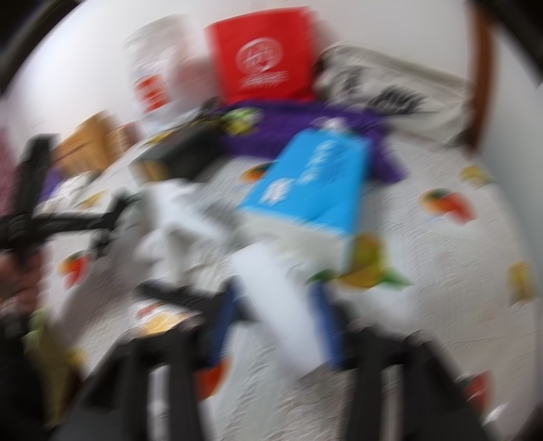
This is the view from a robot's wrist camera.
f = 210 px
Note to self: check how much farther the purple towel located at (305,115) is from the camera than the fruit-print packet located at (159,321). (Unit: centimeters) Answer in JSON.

{"result_cm": 25.9}

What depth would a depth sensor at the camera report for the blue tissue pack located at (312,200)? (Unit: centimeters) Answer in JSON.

{"result_cm": 15.2}

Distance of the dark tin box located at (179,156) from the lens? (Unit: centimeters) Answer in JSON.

{"result_cm": 25.4}

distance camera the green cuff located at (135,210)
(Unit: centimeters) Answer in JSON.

{"result_cm": 22.1}

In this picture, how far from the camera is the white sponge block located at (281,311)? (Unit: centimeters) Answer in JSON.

{"result_cm": 10.2}

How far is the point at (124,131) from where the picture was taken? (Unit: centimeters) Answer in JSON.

{"result_cm": 67.1}

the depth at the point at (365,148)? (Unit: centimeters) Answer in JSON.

{"result_cm": 20.5}

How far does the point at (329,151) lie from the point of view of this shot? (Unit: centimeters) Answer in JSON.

{"result_cm": 19.5}

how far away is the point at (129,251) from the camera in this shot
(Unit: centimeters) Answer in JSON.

{"result_cm": 21.2}

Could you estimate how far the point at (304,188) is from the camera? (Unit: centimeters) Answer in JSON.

{"result_cm": 16.1}

